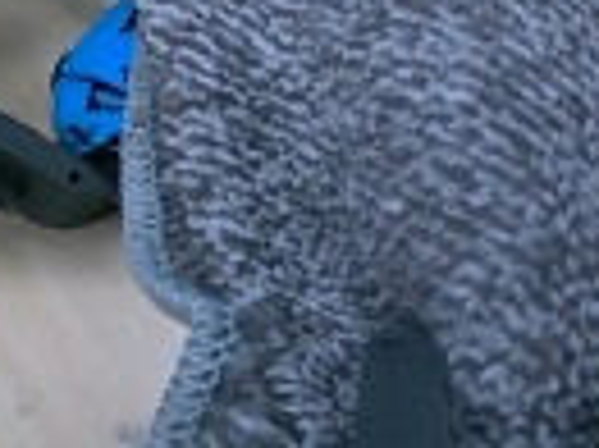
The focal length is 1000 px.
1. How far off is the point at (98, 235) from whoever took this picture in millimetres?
246
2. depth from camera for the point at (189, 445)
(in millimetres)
92
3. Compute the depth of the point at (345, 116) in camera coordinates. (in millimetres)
95
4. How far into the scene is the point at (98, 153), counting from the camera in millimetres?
234
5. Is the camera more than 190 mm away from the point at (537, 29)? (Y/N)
N
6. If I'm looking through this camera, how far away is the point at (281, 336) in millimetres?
92
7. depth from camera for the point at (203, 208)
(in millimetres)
96
